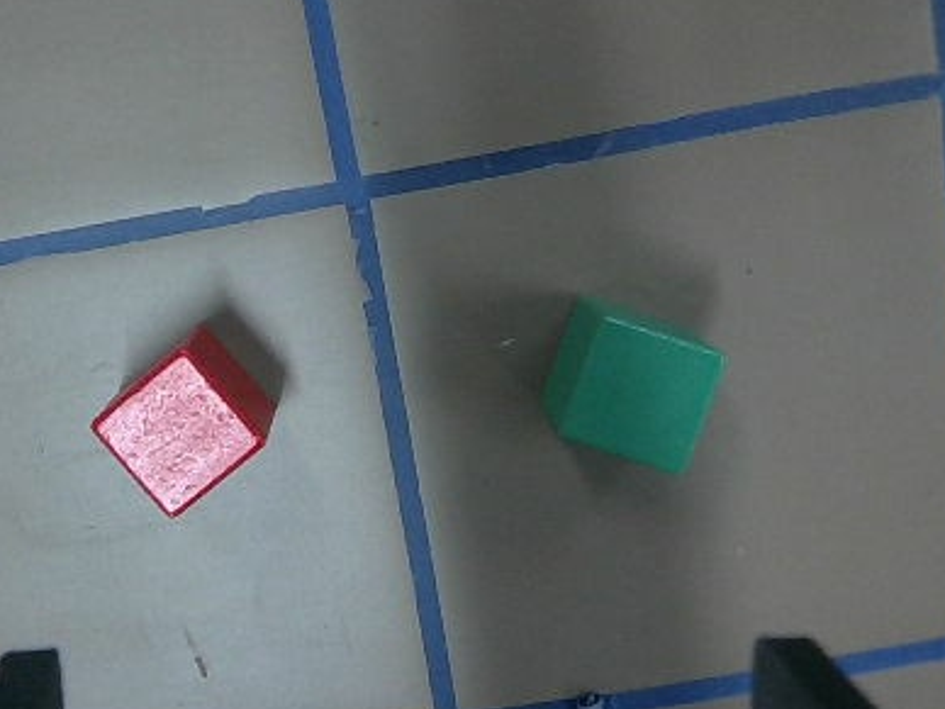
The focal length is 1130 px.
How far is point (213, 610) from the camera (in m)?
0.485
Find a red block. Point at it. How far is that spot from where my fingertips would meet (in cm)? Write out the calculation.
Where the fingertips would meet: pixel (398, 667), depth ≈ 16.0 cm
Red block: pixel (193, 417), depth ≈ 42.0 cm
Forward = object depth − fingertip depth = 42.0 − 16.0 = 26.0 cm
Right of the fingertips ≈ -5.6 cm
Down from the fingertips ≈ 0.0 cm
Distance = √(forward² + right² + down²) = √(26.0² + (-5.6)² + 0.0²) = 26.6 cm
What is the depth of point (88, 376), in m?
0.473
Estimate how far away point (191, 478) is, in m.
0.423
